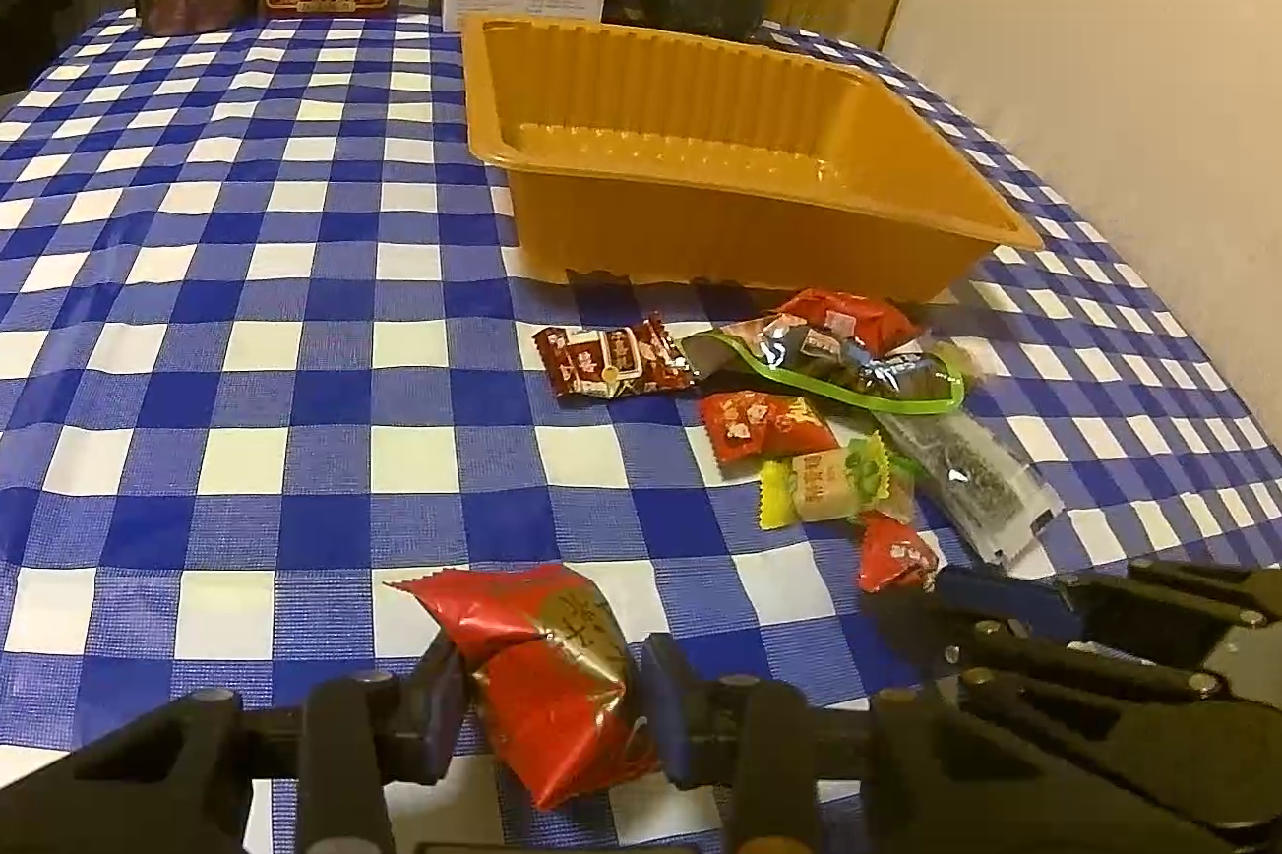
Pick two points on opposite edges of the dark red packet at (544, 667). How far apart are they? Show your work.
Actual span ≈ 5.1 cm
Edge pixels: (487, 572), (615, 784)
Span in the image = sqrt((615 - 487)^2 + (784 - 572)^2) = 248 px
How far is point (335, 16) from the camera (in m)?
0.515
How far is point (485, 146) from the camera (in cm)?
24.4
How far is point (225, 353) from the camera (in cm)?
24.5
